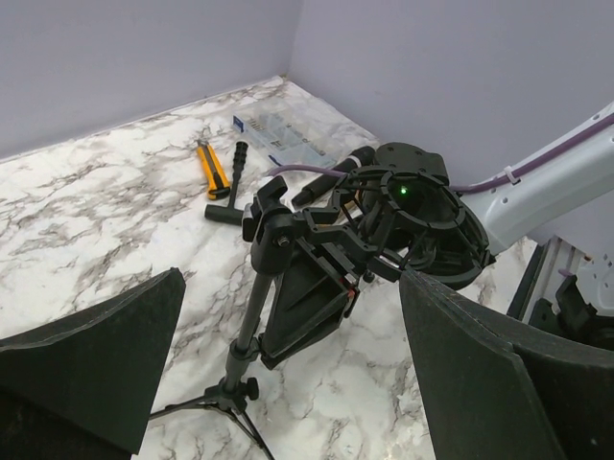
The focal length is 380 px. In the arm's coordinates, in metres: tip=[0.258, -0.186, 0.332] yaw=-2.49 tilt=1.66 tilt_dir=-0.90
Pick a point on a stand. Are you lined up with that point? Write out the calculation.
Stand: pixel (270, 229)
Spot straight below the gripper: below the picture
Gap right in the picture ~ -0.007 m
Gap up in the picture ~ 0.083 m
Picture right, in the arm's axes = (cos(yaw), sin(yaw)) = (cos(-2.49), sin(-2.49)) = (-0.795, -0.606)
Picture up, in the arm's axes = (-sin(yaw), cos(yaw)) = (0.606, -0.795)
Move = gap right * picture right + gap up * picture up = -0.007 * (-0.795, -0.606) + 0.083 * (0.606, -0.795) = (0.056, -0.062) m
New position = tip + move = (0.258, -0.186) + (0.056, -0.062) = (0.314, -0.248) m
Length of the move = sqrt(0.056**2 + (-0.062)**2) = 0.084 m
Lined up (within 0.02 m)? 0.084 >= 0.02, so no
